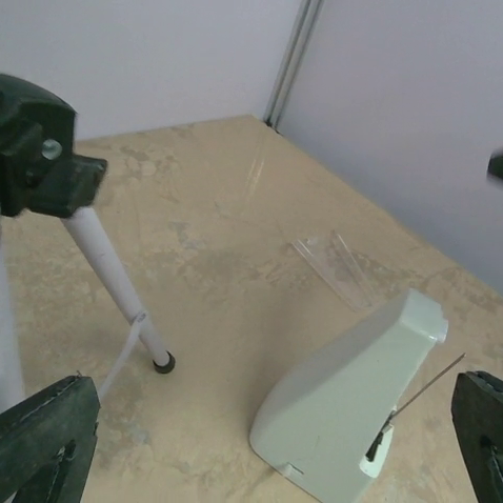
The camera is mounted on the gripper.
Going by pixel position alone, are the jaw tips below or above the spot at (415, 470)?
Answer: Above
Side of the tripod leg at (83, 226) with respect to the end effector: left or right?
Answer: Left
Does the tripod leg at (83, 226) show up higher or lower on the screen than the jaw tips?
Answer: Higher
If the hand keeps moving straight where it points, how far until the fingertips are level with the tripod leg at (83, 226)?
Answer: Approx. 8.2 centimeters
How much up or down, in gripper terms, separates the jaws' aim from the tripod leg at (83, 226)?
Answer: 0.9 centimeters up
